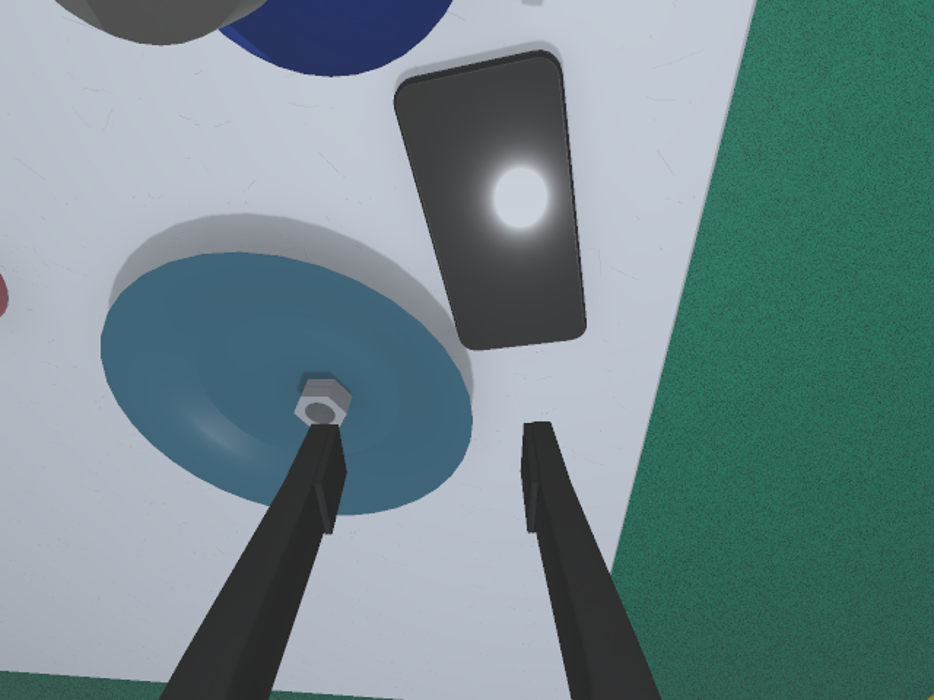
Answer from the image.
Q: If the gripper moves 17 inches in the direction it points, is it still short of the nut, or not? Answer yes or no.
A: No.
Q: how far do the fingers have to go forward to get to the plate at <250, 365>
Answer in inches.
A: 7.6 inches.
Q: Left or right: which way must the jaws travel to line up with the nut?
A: Left.
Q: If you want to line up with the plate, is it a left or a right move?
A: Left.
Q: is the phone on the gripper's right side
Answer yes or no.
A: Yes.
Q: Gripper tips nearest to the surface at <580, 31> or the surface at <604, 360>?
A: The surface at <580, 31>.
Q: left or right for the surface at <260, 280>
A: Left.
